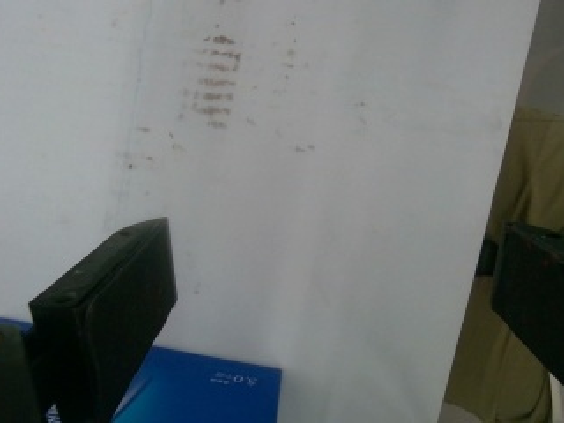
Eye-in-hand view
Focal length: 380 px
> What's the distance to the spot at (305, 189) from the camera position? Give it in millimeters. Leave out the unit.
316
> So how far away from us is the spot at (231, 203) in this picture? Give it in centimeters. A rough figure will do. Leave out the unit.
32
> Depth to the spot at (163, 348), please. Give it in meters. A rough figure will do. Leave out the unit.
0.32
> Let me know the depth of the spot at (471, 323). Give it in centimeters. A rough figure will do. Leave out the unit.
43
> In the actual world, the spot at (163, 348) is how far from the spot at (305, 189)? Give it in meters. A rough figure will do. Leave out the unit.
0.18
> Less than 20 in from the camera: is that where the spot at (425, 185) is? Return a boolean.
True
